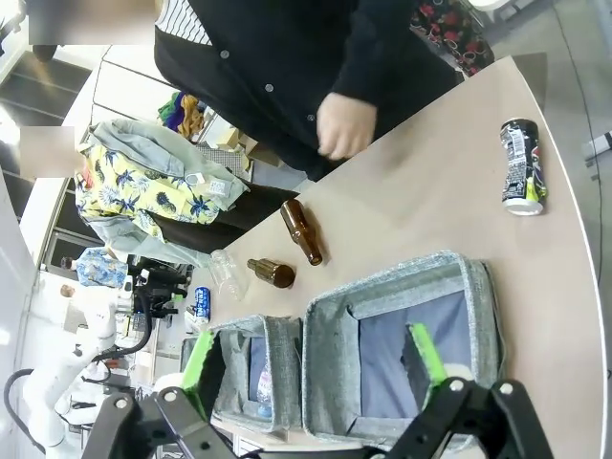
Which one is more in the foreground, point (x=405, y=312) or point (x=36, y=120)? point (x=405, y=312)
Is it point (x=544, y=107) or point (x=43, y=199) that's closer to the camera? point (x=544, y=107)
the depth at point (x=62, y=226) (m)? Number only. 5.18
